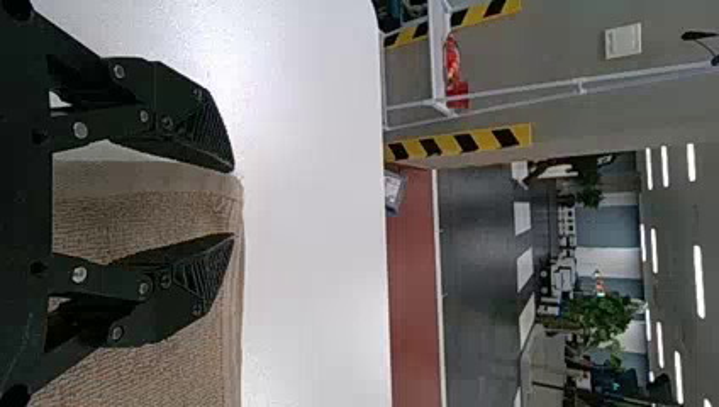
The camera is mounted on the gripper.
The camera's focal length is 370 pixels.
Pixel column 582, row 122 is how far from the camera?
Close to 1.57 m.

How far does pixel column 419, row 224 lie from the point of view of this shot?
Pixel column 419, row 224 sits about 2.59 m away.

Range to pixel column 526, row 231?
It's about 7.16 m away.

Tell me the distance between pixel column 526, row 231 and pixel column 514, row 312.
It's about 2.04 m.

